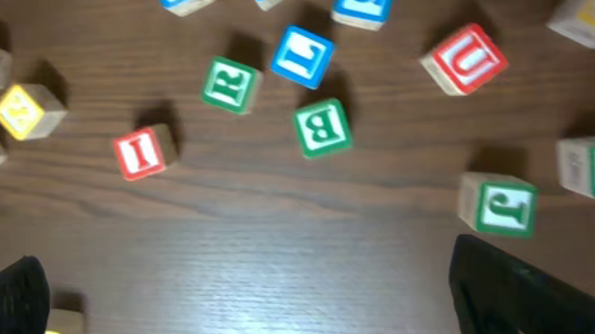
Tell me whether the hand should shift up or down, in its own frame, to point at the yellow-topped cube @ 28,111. down
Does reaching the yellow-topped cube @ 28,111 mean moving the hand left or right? left
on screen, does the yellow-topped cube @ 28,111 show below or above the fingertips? above
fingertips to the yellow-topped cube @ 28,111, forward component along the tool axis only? approximately 20.4 centimeters
